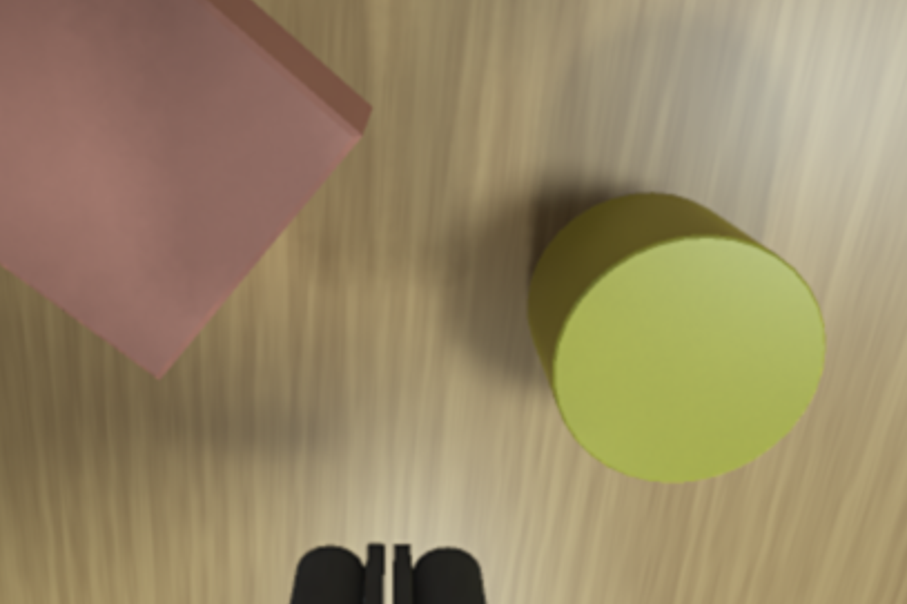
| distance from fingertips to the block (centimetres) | 6.5 |
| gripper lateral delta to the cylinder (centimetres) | 3.4 to the right |
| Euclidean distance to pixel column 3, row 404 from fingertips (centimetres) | 7.2 |
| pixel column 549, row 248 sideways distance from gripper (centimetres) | 2.3 to the right |
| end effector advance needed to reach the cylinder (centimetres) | 1.1 |
